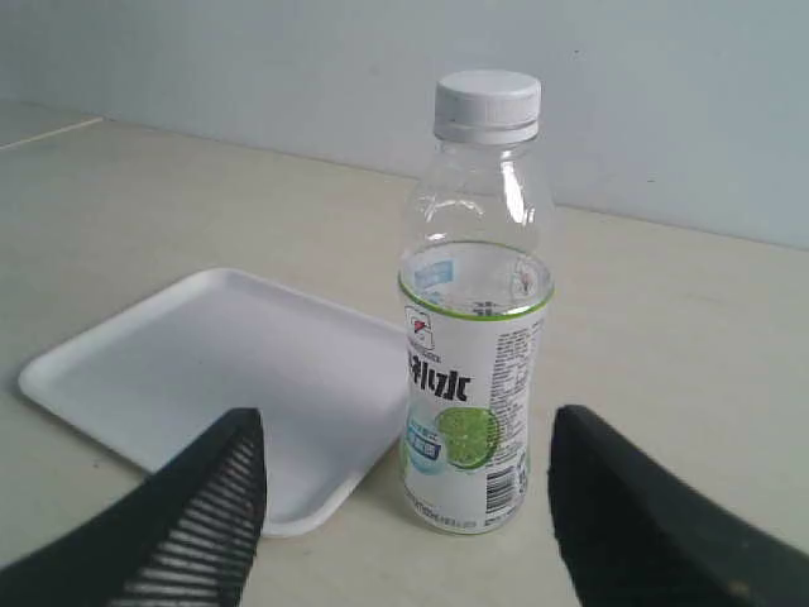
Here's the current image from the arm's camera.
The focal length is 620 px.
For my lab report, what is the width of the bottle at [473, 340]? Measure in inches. 2.5
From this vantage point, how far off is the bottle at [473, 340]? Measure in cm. 26.6
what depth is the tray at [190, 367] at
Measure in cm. 44.7
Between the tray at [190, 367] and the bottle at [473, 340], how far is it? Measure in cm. 25.9
